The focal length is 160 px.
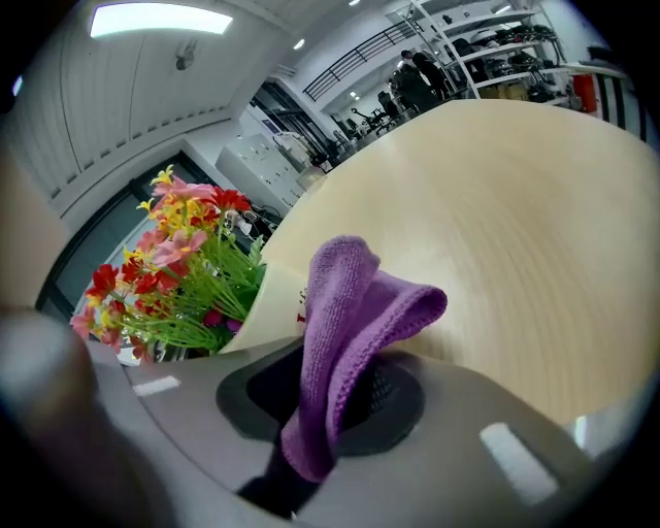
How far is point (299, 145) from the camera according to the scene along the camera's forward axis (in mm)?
2834

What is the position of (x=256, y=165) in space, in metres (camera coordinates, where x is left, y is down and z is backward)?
(0.971, -1.326, -1.851)

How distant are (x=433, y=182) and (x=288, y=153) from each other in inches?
134.31

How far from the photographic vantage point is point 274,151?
7.265 feet

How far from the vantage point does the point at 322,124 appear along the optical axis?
193.45 inches

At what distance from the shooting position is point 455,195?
0.176 metres

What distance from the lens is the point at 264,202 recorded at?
214.1cm

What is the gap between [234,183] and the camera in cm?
196.2

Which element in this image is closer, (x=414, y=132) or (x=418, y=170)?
(x=418, y=170)

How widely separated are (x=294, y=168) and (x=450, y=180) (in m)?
2.842

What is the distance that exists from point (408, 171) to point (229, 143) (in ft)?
7.807

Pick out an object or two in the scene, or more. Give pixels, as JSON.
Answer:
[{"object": "purple cloth", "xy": [352, 315]}, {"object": "pot", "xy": [270, 301]}]

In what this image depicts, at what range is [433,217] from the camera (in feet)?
0.603

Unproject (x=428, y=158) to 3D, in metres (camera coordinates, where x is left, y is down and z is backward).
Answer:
(-0.232, -0.236, -0.281)

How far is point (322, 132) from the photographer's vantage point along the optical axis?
510.1 cm

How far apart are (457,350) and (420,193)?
0.241 metres

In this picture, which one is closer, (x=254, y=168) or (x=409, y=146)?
(x=409, y=146)

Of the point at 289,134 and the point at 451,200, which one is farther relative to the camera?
the point at 289,134
